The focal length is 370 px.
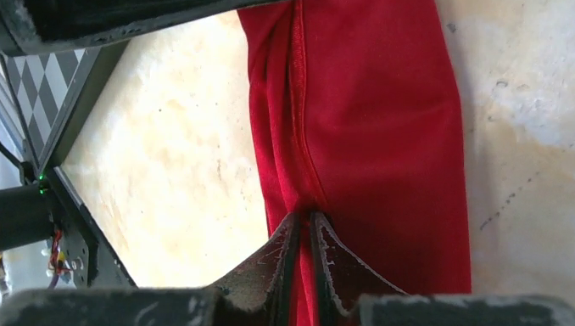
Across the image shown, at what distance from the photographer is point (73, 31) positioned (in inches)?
3.68

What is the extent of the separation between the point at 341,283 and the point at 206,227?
0.156m

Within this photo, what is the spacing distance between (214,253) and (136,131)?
0.352ft

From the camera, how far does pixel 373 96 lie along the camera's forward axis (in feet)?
0.396

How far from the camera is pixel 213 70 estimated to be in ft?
0.624

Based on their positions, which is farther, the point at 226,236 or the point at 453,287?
the point at 226,236

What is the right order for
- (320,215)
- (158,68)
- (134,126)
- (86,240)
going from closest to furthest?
(320,215) → (158,68) → (134,126) → (86,240)

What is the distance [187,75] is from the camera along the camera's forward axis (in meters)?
0.208

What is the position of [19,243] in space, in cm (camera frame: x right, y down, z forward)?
(-27.4, 8.2, 39.2)

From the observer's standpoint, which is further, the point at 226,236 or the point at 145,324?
the point at 226,236

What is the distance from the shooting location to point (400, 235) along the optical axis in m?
0.123

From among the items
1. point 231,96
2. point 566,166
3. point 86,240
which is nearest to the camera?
point 566,166

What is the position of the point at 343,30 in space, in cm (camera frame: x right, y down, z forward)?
(1.9, -4.5, 12.5)

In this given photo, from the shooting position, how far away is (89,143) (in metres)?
0.334

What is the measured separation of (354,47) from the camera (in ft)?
0.402

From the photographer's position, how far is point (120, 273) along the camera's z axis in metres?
0.337

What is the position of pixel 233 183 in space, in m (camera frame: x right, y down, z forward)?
(-0.028, 0.011, 0.195)

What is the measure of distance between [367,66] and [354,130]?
2.2 cm

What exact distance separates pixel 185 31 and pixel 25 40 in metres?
0.123

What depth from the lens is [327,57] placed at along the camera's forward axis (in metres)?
0.131

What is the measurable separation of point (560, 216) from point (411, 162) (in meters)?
0.043

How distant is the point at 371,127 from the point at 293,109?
33mm
